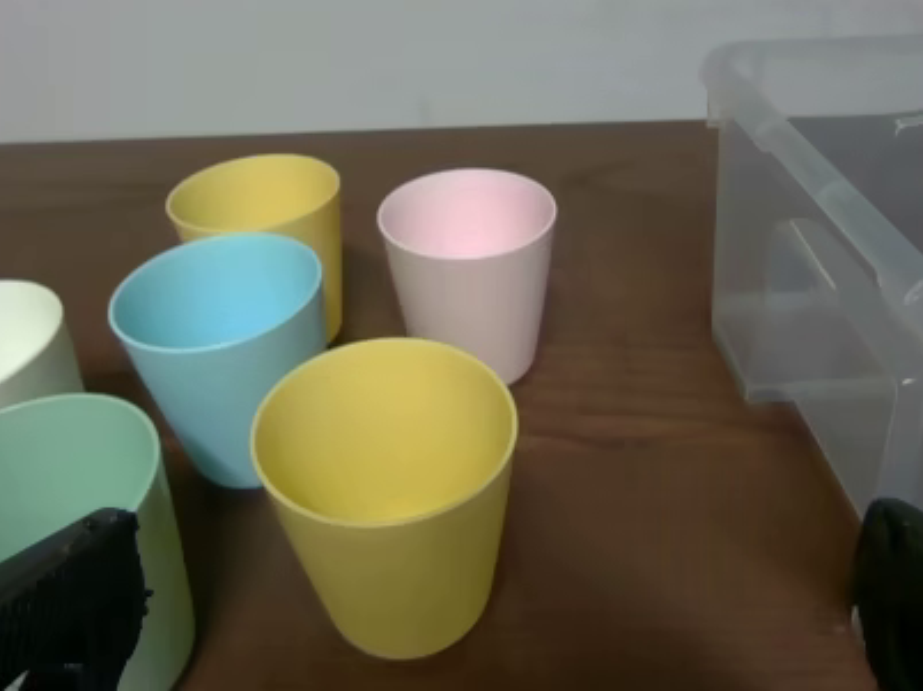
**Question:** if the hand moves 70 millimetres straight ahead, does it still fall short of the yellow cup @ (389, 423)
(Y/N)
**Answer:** Y.

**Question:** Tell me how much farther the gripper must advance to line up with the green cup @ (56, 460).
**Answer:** Approximately 113 millimetres.

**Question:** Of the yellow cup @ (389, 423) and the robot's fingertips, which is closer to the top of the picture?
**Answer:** The yellow cup @ (389, 423).

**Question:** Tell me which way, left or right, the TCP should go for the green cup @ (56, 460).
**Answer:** Left.

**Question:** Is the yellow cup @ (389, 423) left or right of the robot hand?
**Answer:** Left.

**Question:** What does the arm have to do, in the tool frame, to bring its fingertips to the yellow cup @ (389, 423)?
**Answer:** 31 millimetres left / 83 millimetres down / 135 millimetres forward.

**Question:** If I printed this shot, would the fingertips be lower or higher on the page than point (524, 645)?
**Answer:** Higher.

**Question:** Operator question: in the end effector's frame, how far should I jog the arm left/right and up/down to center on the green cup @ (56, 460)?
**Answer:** 133 millimetres left / 81 millimetres down.

